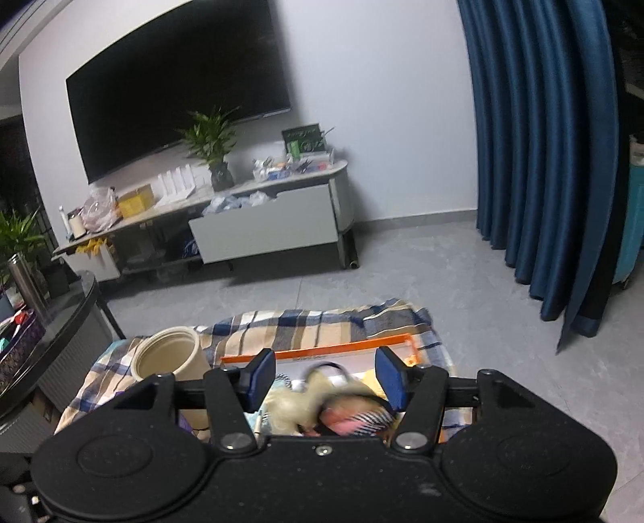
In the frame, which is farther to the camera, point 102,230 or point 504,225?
point 102,230

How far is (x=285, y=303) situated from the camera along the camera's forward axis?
1.24 metres

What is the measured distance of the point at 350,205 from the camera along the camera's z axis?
1347 millimetres

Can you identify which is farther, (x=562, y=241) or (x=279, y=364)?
(x=562, y=241)

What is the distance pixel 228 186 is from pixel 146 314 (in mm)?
791

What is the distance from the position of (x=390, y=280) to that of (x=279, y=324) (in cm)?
86.9

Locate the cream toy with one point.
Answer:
(290, 406)

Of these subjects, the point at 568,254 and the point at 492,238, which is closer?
the point at 568,254

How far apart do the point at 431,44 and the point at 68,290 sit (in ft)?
6.06

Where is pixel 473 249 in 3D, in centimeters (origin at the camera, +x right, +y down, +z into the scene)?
(72.8, -16.2, 133.2)

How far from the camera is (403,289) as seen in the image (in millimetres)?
1180

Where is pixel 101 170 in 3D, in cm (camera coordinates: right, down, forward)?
(-141.1, -70.6, 140.5)

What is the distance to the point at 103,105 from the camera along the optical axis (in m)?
1.18

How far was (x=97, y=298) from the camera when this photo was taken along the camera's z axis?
0.67 m

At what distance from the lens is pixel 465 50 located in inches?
41.92

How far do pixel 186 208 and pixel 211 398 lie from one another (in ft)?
4.47

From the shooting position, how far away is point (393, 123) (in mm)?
1345

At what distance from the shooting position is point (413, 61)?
1147 millimetres

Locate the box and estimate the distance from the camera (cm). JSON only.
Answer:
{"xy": [342, 348], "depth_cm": 33.5}
